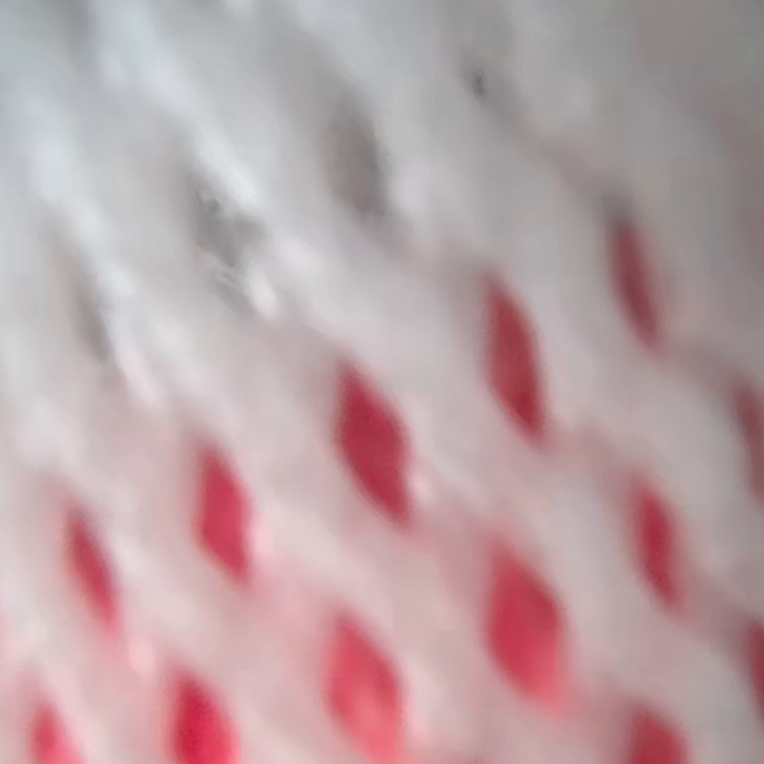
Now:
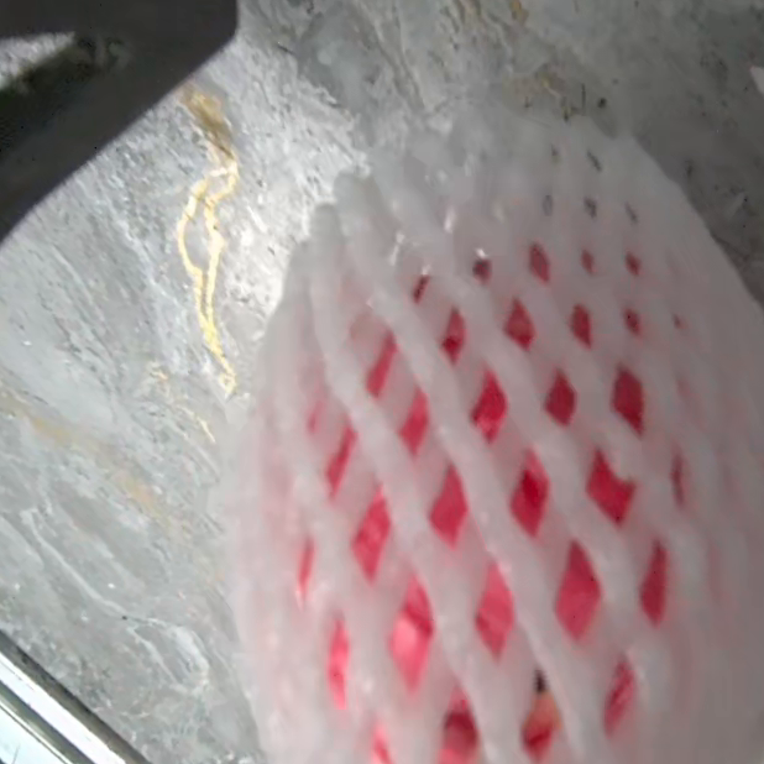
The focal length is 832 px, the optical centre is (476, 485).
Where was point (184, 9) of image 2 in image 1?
moved
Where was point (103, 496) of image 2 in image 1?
out of view
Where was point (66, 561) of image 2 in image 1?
out of view
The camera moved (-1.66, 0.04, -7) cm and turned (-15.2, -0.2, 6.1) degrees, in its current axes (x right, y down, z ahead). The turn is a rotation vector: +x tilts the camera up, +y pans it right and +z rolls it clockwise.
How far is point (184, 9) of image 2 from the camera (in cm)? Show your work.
In image 1: it moved, so can't triangulate
Estimated depth ≈ 9.4 cm
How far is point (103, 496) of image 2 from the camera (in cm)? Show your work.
In image 1: out of view, so can't triangulate
Estimated depth ≈ 22.0 cm
